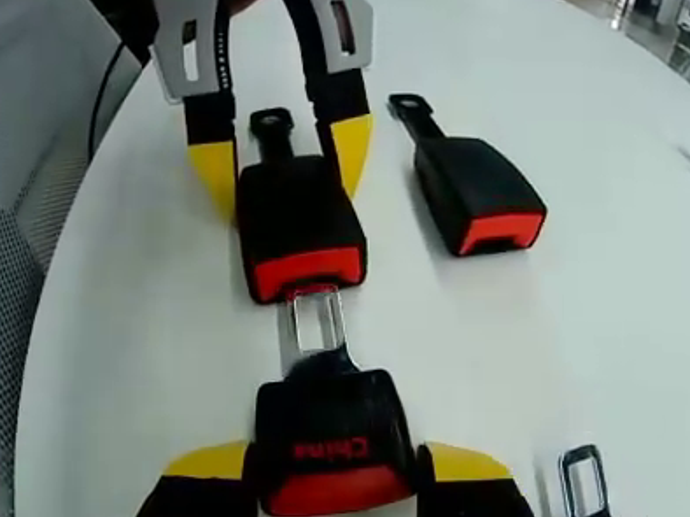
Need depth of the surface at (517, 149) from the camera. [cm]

25.6

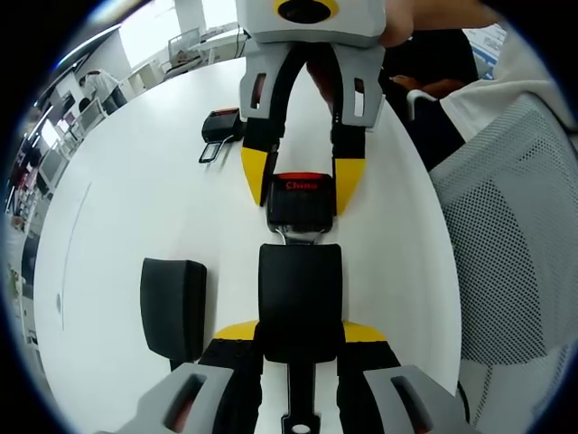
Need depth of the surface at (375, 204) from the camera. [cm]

16.4

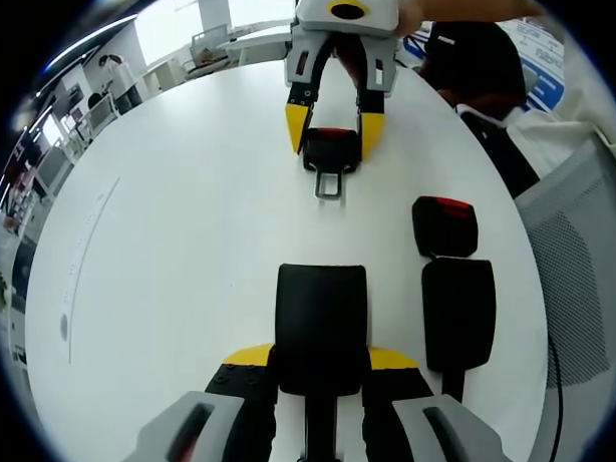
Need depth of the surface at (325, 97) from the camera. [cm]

27.9

